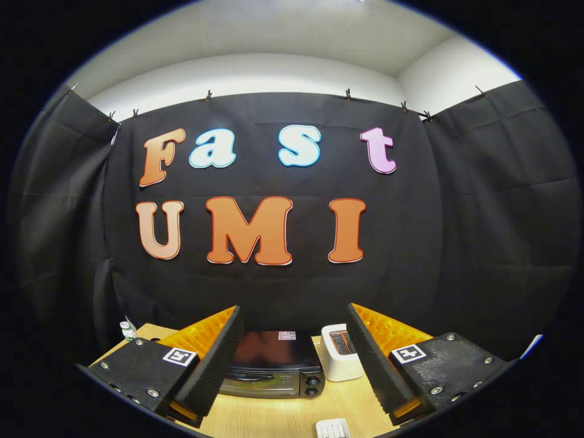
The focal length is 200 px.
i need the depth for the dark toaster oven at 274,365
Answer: 12.4 inches
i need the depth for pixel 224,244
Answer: 29.5 inches
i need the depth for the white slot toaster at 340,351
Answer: 15.5 inches
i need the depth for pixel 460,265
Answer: 26.9 inches
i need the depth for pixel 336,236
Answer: 30.8 inches
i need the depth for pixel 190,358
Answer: 2.3 inches
